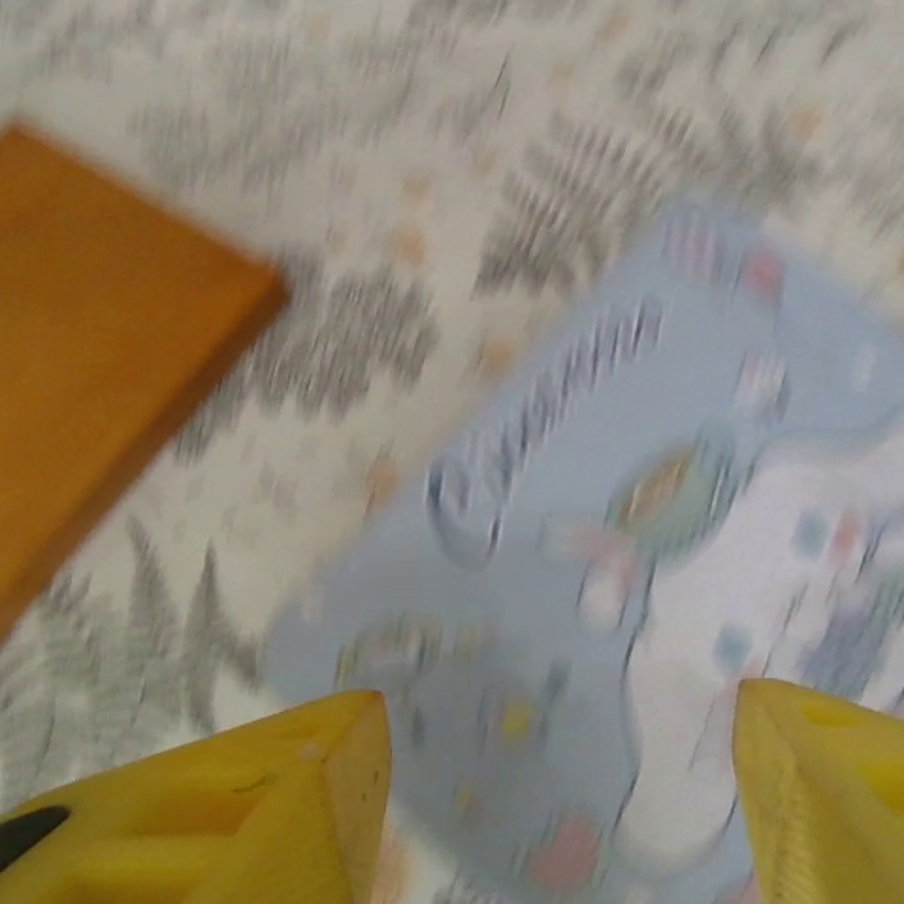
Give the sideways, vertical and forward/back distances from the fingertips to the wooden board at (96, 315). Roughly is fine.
15 cm left, then 1 cm up, then 17 cm forward

